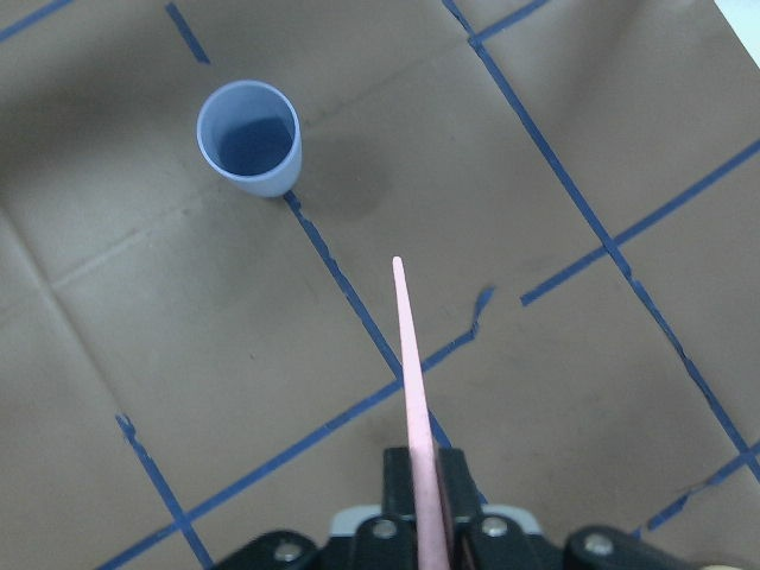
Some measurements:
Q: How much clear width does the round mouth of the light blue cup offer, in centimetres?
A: 7.5
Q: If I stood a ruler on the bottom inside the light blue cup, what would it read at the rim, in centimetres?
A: 10.4
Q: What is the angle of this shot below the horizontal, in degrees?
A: 85
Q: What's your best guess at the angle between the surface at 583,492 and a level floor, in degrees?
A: 0
